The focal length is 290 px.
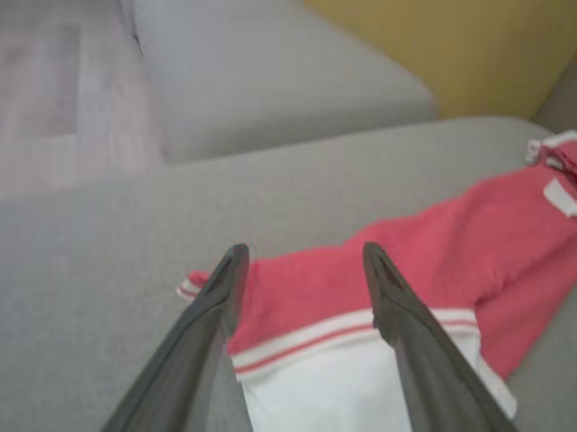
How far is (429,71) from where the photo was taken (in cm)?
71.8

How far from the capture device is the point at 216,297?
0.079 metres

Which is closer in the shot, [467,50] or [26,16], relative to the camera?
[467,50]

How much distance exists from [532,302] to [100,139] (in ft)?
3.694

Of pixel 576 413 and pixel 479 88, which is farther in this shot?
pixel 479 88

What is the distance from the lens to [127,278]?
217 millimetres

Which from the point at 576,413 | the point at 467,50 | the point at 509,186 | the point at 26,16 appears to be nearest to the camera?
the point at 576,413

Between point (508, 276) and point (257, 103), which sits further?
point (257, 103)

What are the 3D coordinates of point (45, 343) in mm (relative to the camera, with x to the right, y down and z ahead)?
(-151, 79, 180)

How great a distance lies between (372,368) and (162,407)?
145 mm

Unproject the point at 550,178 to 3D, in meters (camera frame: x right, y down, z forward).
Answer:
(0.296, -0.043, 0.310)

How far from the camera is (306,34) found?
0.739 metres

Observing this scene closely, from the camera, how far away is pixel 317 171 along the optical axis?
339mm

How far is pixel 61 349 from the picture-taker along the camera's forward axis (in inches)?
7.01

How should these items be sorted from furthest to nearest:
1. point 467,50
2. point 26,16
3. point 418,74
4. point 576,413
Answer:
point 26,16, point 418,74, point 467,50, point 576,413

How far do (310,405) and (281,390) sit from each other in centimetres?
1.8

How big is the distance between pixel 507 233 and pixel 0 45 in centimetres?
208.4

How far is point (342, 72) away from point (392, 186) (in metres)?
0.387

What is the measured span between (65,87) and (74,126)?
12.30 inches

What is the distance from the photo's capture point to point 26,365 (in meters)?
0.170

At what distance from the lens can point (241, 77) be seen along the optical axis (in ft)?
1.792

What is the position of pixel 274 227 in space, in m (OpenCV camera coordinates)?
(-0.012, 0.010, 0.264)

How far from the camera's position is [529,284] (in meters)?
0.223
